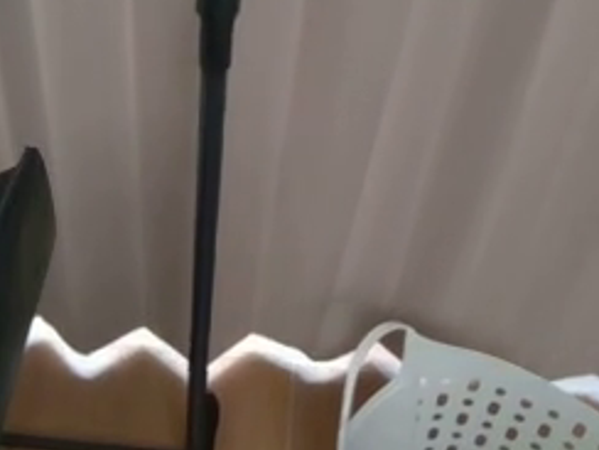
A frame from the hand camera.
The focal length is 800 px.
the point at x=1, y=124 vs the point at x=467, y=291 nearer:
the point at x=1, y=124
the point at x=575, y=168/the point at x=50, y=370 closer to camera:
the point at x=575, y=168
the point at x=123, y=121 depth estimate:
102 cm
the point at x=1, y=124 ↔ the point at x=50, y=370 distance:
45 cm
the point at x=185, y=367 distance from lens:
130 cm
estimated depth of the point at x=295, y=3:
90 cm
